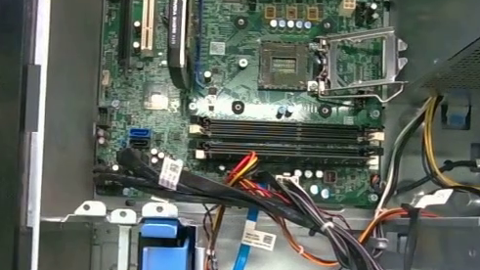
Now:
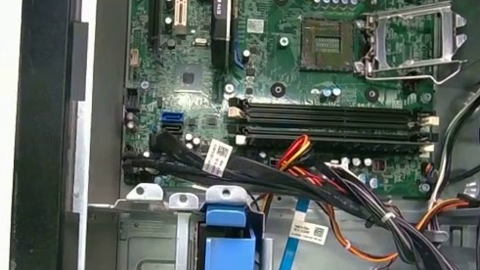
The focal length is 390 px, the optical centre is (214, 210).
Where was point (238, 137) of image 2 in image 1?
[197, 152]
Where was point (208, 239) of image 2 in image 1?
[145, 248]
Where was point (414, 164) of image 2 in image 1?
[364, 176]
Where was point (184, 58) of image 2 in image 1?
[151, 78]
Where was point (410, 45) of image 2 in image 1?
[360, 65]
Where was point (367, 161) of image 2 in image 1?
[318, 174]
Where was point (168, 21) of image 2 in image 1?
[136, 45]
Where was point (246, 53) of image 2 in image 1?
[207, 74]
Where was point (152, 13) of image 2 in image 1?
[121, 37]
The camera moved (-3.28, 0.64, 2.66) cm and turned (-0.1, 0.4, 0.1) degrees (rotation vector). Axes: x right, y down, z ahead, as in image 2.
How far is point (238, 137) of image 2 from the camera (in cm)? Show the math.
Same point in image 1: (197, 152)
Lens distortion: small
With the camera's turn undone = (197, 152) rotated by (0.1, -0.4, -0.1) degrees = (194, 151)
Shift in x = 194 - 238 = -44 px
Pixels from centre = 194 - 214 = -20 px
Depth = (focal length · move right - pixels from centre · move ahead) / shift = (390 · (-3.28) - (-20) · 2.66) / (-44) = (-1279.2 - (-53.2)) / (-44) = -1226 / (-44) = 27.9 cm
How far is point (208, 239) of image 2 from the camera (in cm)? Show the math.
Same point in image 1: (145, 248)
Lens distortion: small
With the camera's turn undone = (145, 248) rotated by (0.1, -0.4, -0.1) degrees = (142, 247)
Shift in x = 142 - 208 = -66 px
Pixels from centre = 142 - 214 = -72 px
Depth = (focal length · move right - pixels from centre · move ahead) / shift = (390 · (-3.28) - (-72) · 2.66) / (-66) = (-1279.2 - (-191.52)) / (-66) = -1087.68 / (-66) = 16.5 cm
